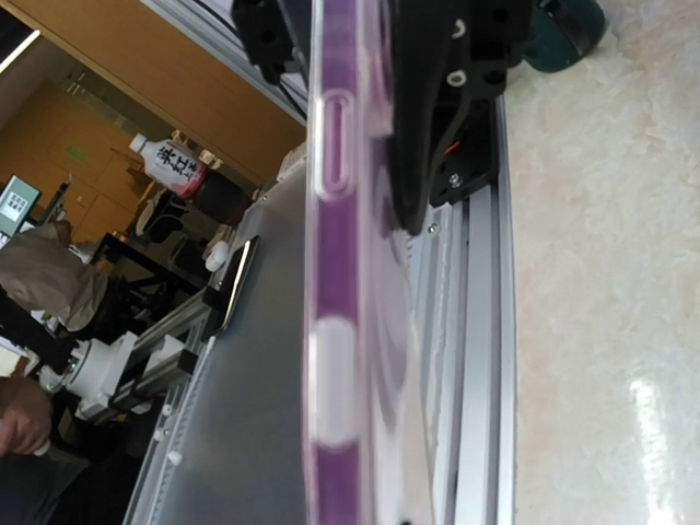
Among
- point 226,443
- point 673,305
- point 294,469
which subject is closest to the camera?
point 673,305

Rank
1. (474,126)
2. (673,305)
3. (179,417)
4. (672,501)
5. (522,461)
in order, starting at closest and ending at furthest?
1. (672,501)
2. (673,305)
3. (522,461)
4. (474,126)
5. (179,417)

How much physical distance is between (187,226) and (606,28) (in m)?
3.220

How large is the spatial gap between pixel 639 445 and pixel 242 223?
0.785 m

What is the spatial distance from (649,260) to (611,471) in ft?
0.398

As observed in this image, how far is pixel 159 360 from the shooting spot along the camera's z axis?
887mm

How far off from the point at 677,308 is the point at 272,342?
434mm

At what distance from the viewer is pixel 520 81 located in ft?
1.665

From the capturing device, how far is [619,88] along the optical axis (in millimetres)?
390

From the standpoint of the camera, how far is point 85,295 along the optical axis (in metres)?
2.754

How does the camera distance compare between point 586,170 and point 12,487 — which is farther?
point 12,487

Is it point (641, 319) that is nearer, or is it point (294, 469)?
point (641, 319)

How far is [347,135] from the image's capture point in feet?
0.299

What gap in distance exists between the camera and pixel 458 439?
33.4 cm

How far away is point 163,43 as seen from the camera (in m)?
1.486

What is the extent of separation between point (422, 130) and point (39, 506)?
107.1cm

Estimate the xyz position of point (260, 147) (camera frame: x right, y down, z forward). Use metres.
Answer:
(-0.257, -0.355, 1.682)

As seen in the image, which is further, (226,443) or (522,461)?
(226,443)

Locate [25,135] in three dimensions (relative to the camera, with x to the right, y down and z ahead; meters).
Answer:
(-3.463, -1.387, 5.482)

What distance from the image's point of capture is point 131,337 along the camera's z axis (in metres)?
0.994

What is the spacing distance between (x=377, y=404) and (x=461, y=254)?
14.41 inches

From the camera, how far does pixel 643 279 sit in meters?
0.291

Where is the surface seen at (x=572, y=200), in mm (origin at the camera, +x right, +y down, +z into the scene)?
(158, -43, 369)
